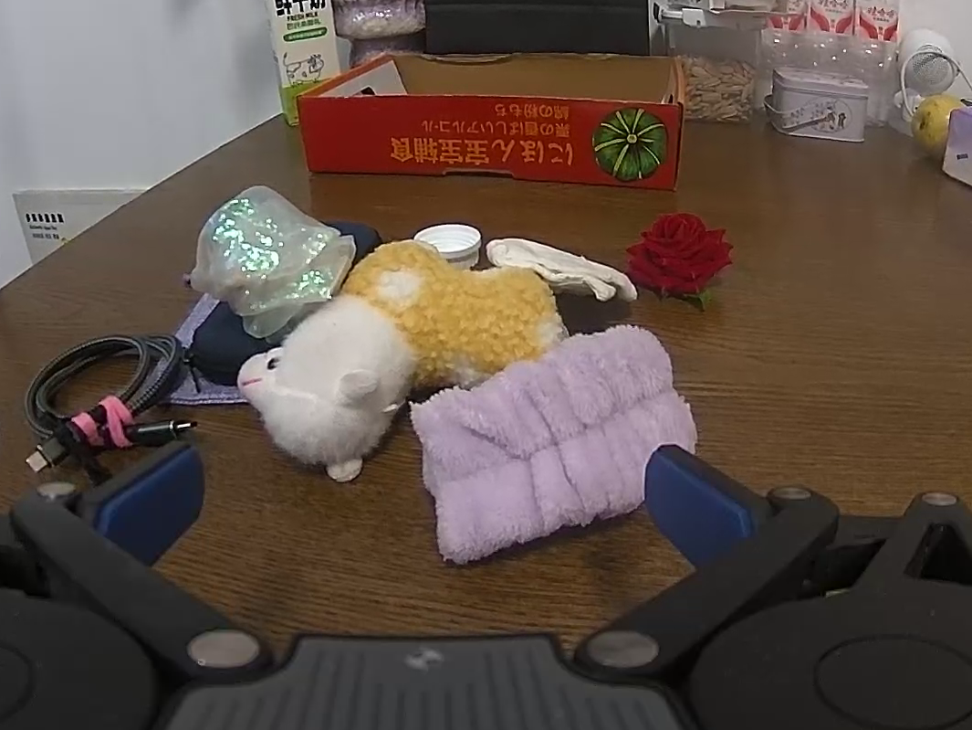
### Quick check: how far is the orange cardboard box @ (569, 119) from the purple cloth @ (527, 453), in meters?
About 0.346 meters.

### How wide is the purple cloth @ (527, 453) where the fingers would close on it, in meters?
About 0.054 meters across.

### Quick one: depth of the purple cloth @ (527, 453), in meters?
Somewhere near 0.207 meters.

